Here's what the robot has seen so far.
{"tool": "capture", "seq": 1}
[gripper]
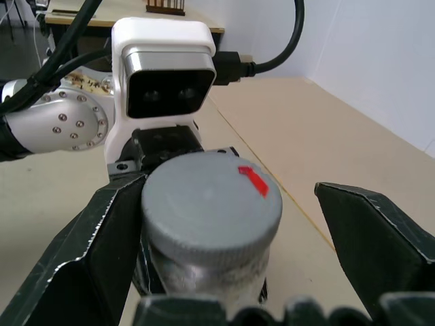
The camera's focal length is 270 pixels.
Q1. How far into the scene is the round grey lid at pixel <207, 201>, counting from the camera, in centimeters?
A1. around 8.6 cm

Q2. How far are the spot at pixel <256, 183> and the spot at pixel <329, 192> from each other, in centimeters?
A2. around 2.5 cm

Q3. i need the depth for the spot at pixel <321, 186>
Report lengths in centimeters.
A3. around 9.7 cm

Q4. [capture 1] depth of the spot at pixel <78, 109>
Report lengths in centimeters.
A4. around 20.2 cm

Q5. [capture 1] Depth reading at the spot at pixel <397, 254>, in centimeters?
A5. around 6.3 cm

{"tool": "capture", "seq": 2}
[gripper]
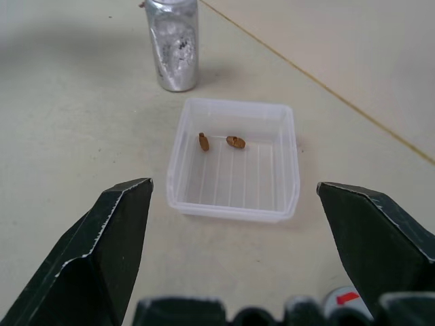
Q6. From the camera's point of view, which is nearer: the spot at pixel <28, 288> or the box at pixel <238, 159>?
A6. the spot at pixel <28, 288>

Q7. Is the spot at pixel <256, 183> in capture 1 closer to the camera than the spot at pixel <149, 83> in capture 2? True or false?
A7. true

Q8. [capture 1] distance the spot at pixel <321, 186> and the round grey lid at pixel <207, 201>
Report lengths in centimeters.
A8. around 4.3 cm

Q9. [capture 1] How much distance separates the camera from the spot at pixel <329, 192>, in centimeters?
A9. around 9.2 cm

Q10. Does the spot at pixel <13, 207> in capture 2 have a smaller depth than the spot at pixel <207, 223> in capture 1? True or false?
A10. false

